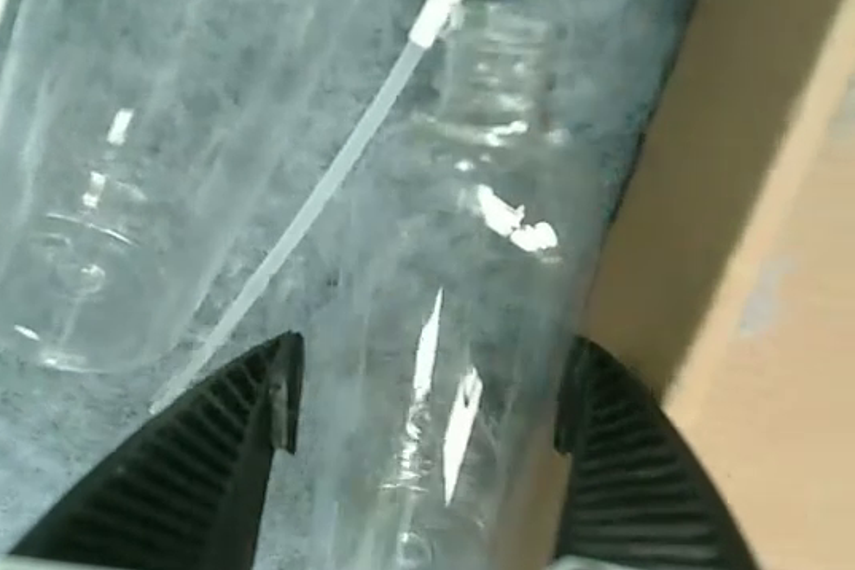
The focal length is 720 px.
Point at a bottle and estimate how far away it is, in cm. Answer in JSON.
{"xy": [464, 303], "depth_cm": 14.6}
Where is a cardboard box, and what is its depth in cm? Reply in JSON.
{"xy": [725, 290], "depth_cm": 10.1}
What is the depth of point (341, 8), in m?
0.12
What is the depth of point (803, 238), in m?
0.14
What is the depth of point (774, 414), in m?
0.15
